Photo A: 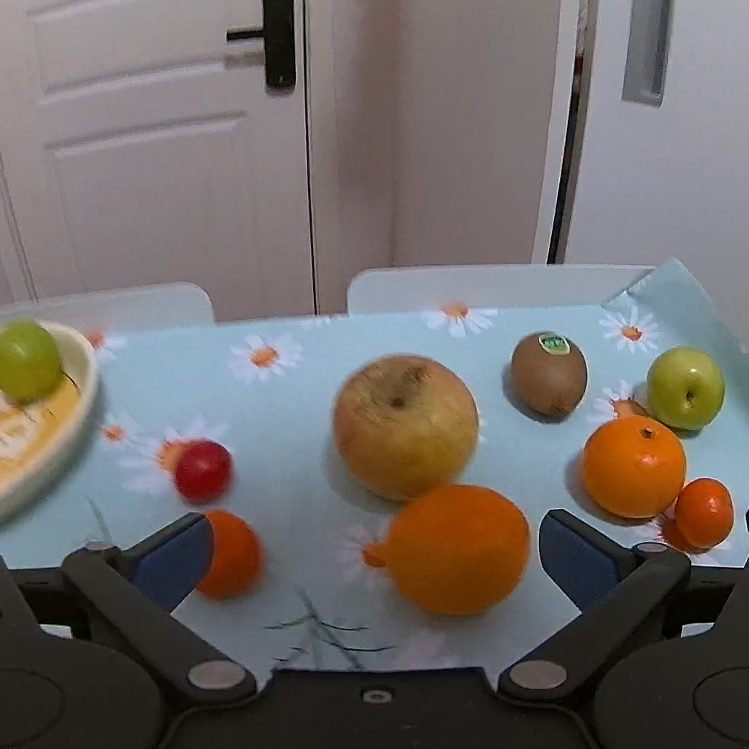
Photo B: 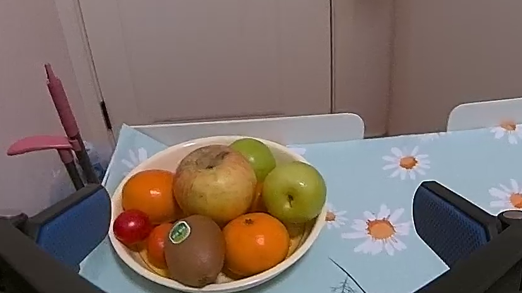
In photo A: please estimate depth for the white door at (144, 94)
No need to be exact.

98 cm

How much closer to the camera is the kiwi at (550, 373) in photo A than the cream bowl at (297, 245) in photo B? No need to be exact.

7 cm

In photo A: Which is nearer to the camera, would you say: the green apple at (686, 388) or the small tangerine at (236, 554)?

the small tangerine

